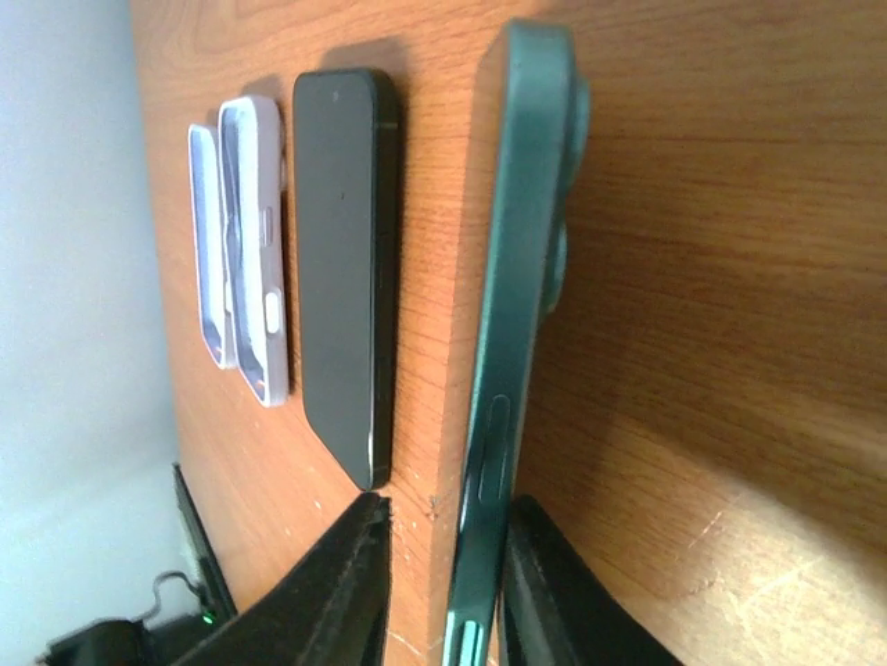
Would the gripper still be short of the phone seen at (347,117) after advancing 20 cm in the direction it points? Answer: No.
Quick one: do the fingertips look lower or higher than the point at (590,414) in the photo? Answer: The fingertips are lower in the photo.
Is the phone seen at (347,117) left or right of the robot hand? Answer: Left, as far as I can tell.
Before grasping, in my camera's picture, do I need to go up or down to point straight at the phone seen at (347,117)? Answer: I'd say up.
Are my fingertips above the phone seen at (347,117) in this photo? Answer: No.
